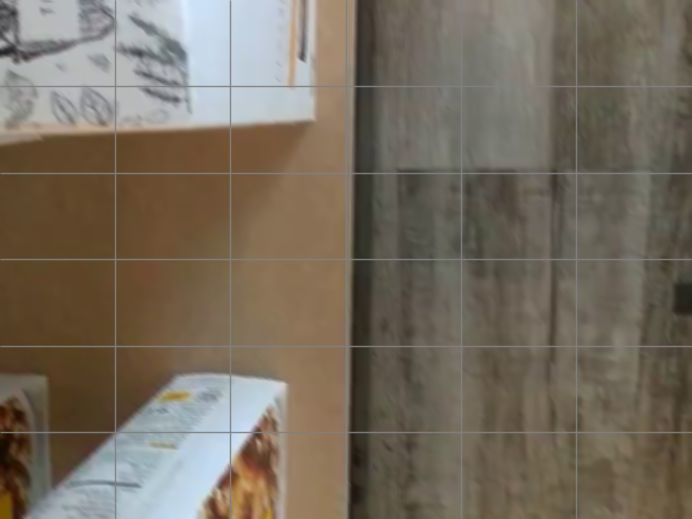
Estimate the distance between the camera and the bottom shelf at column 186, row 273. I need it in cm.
~38.0 centimeters

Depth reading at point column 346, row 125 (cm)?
~35.8 centimeters

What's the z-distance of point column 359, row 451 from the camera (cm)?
~46.4 centimeters

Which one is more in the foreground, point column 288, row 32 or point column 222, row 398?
point column 288, row 32

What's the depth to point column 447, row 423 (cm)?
~45.5 centimeters

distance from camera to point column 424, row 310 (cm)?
~44.4 centimeters

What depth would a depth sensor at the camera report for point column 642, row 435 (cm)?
~44.0 centimeters

